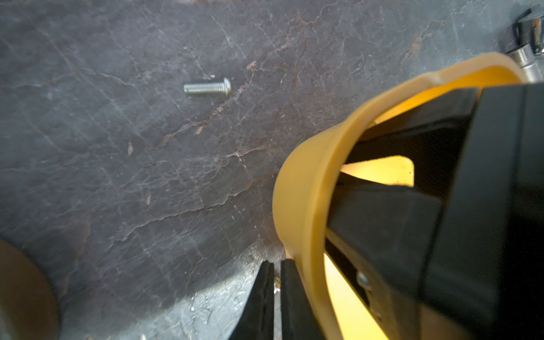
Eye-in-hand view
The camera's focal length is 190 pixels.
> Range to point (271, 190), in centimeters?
12.2 cm or so.
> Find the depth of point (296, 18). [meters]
Around 0.123 m.
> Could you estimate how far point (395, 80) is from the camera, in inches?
It's roughly 6.3 in from the lens.
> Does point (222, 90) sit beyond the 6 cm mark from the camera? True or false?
true
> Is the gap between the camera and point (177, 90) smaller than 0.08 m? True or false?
false
